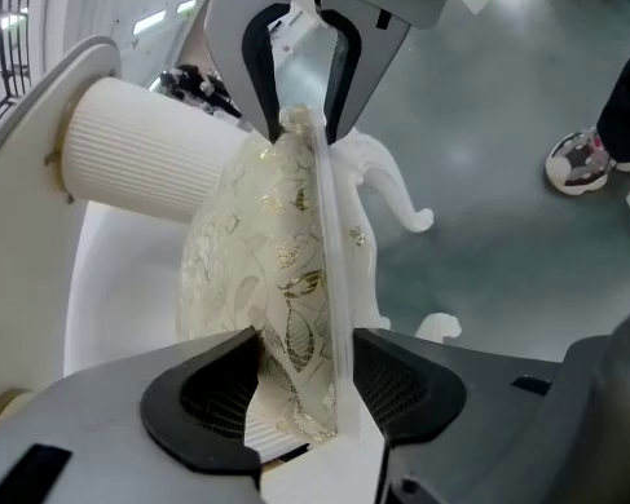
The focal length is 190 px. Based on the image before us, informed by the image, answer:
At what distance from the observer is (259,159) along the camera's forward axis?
0.114 meters

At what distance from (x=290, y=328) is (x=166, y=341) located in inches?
28.03

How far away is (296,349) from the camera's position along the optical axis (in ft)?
0.282

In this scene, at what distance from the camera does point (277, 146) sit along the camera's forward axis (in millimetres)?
111

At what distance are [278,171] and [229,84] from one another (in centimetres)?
6.3

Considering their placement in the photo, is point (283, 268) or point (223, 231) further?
point (223, 231)

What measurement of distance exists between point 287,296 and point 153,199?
1.370ft

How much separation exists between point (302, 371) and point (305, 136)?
0.132m

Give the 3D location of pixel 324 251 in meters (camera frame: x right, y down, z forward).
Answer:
(0.005, 0.000, 0.100)

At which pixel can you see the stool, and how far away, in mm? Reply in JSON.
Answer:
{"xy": [271, 242], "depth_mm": 101}

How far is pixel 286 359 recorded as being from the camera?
8.5 centimetres

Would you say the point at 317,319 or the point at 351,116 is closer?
the point at 317,319

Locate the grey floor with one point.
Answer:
[505, 98]

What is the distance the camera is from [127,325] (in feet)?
1.491

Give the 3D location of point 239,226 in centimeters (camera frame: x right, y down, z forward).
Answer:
(-4.6, -1.5, 11.4)

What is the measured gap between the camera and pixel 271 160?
0.361ft

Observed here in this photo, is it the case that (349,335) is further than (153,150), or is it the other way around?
(153,150)

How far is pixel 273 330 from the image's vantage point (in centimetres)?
9.0

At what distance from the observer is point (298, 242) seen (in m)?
0.099
